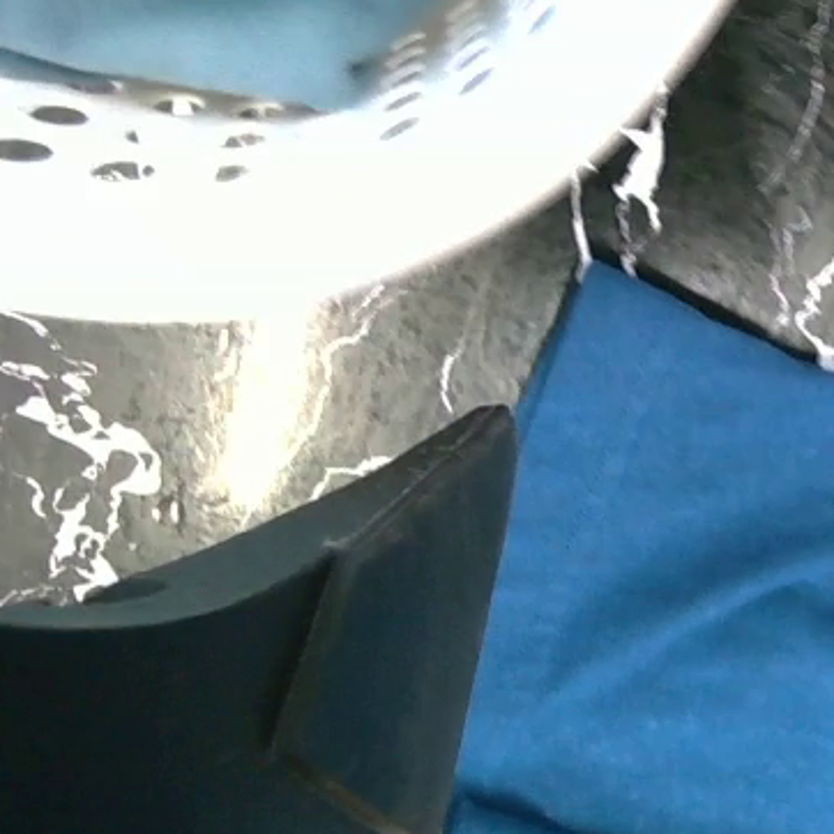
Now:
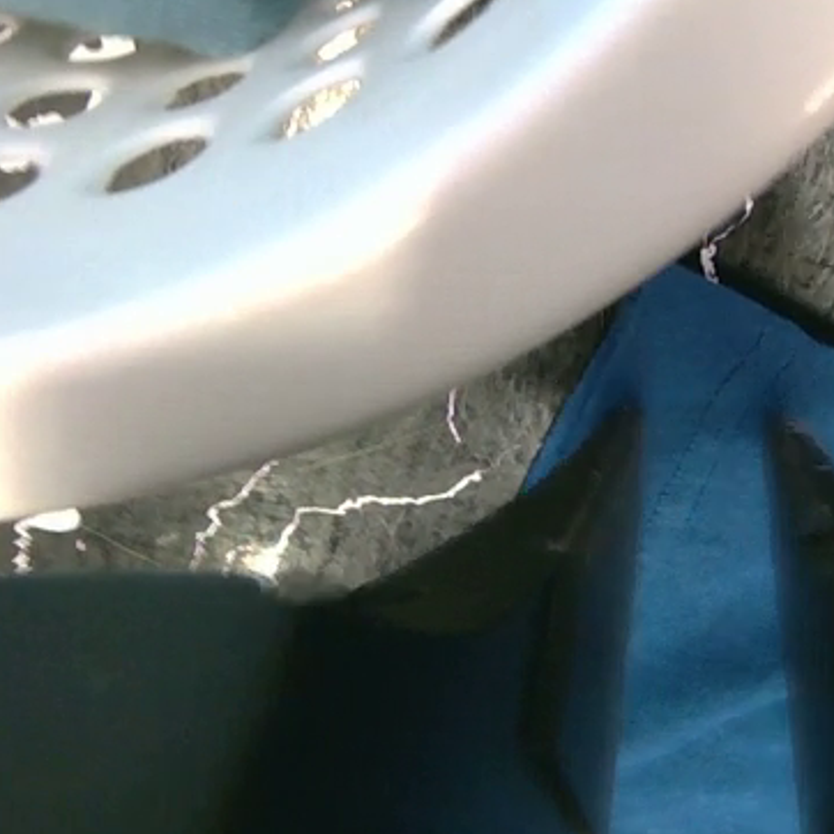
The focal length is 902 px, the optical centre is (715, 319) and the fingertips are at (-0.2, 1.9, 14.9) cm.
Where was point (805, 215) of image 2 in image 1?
[696, 231]
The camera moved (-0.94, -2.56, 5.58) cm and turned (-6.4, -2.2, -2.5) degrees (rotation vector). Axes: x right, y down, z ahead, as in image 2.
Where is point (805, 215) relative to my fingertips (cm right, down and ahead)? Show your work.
In image 1: (696, 231)
Lens distortion: small
Corrected for the turn = (696, 231) rotated by (6.4, 2.2, 2.5) degrees = (737, 128)
Parallax in y = 128 - 215 = -87 px
Pixels from centre = 128 - 319 = -191 px
Depth = (focal length · move down - pixels from centre · move ahead) / parallax = (902 · (-2.56) - (-191) · 5.58) / (-87) = (-2309.12 - (-1065.78)) / (-87) = -1243.34 / (-87) = 14.3 cm
Right of the camera = (x - centre x) · depth / focal length = (805 - 715) · 14.3 / 902 = 1.4 cm
Down from the camera = (y - centre y) · depth / focal length = (215 - 319) · 14.3 / 902 = -1.6 cm
Offset = (right, down, depth) - fingertips = (1.4, -1.6, 14.3) - (-0.2, 1.9, 14.9) = (1.6, -3.5, -0.6) cm
Between the fingers? no
